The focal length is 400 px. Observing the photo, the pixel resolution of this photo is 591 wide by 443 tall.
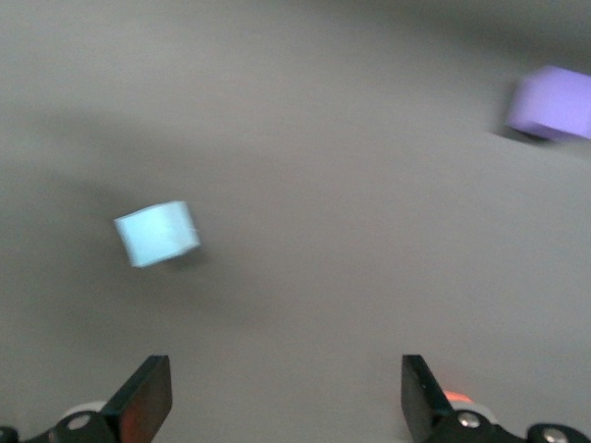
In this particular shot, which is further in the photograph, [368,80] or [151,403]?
[368,80]

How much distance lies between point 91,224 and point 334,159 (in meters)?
0.343

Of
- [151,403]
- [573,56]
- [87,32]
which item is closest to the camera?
[151,403]

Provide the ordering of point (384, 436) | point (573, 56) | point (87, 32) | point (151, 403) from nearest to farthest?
point (151, 403)
point (573, 56)
point (87, 32)
point (384, 436)

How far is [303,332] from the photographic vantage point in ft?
1.763

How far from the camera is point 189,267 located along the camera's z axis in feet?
1.772

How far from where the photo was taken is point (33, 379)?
58.0cm

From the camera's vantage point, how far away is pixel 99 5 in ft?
1.665

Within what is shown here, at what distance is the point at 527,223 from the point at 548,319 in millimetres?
133

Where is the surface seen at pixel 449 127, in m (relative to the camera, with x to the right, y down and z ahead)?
(0.193, -0.117, 0.490)

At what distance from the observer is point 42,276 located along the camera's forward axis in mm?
559

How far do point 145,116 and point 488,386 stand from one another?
1.923 ft

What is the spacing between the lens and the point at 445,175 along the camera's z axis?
0.497 m

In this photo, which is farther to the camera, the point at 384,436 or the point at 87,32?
the point at 384,436

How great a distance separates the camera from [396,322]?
1.722 ft

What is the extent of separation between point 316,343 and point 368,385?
94mm

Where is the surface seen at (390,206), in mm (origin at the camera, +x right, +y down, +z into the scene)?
(123, -20, 507)

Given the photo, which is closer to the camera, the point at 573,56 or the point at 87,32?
the point at 573,56

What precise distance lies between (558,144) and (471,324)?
0.254 m

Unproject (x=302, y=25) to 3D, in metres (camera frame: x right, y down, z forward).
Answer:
(0.008, -0.242, 0.490)

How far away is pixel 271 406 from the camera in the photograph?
55.5 centimetres

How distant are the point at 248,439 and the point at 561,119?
578 millimetres

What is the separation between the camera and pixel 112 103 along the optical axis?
1.710 feet
